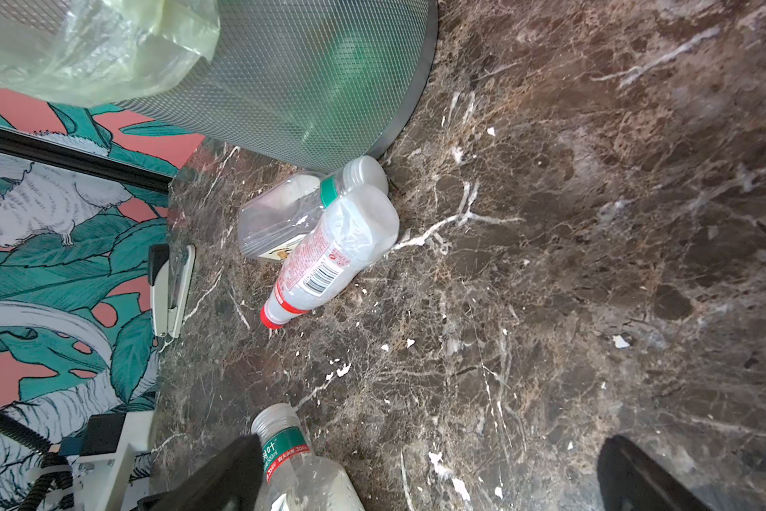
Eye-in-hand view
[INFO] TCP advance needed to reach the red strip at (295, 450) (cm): 12
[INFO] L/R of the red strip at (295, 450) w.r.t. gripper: left
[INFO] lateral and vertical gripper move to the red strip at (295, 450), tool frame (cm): 10 to the left and 16 down
